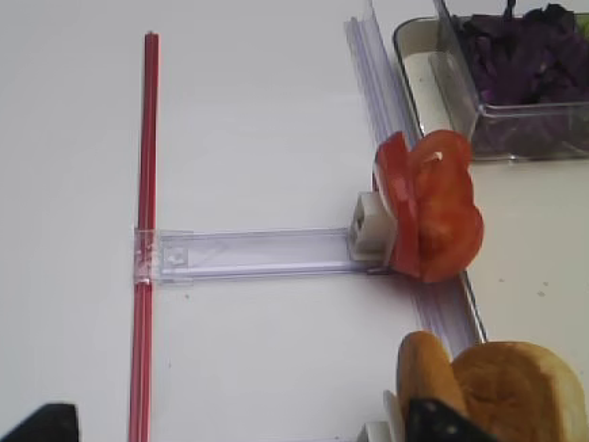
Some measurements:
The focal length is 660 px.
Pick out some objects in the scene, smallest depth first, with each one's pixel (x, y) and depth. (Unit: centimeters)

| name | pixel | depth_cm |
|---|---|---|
| bread bun | [424, 370] | 26.7 |
| red tomato | [451, 236] | 36.2 |
| red tomato | [393, 155] | 37.3 |
| white plastic block | [371, 235] | 38.5 |
| clear plastic rail | [161, 256] | 40.9 |
| clear plastic rail | [382, 87] | 49.3 |

